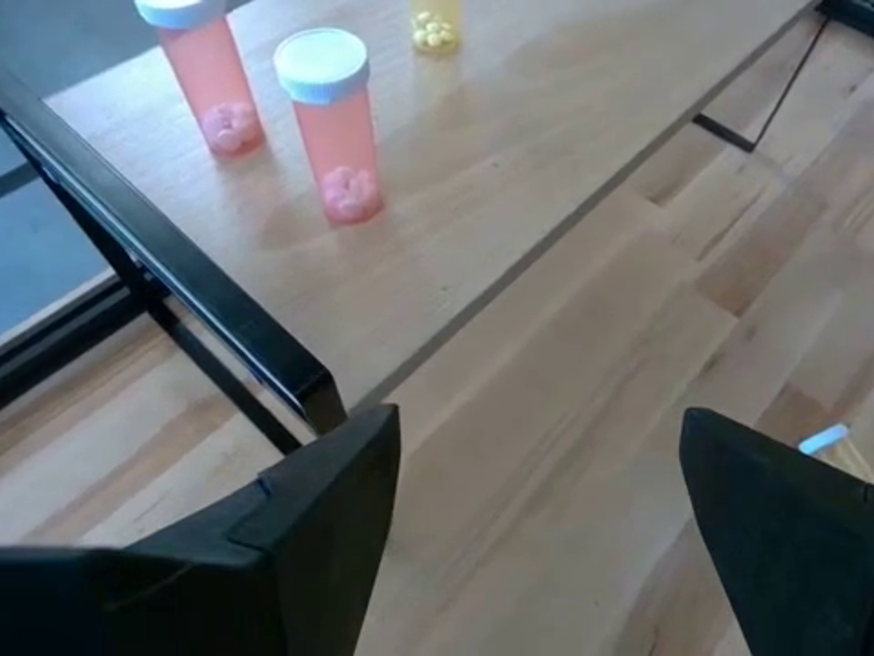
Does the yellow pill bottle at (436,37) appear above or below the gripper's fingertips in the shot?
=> above
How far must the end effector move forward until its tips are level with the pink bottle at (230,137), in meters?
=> 0.138
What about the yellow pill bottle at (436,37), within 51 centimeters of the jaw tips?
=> yes
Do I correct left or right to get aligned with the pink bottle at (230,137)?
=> left
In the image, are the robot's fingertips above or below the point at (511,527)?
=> above
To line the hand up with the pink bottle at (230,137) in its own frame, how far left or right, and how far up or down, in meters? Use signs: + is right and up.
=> -0.113, 0.049
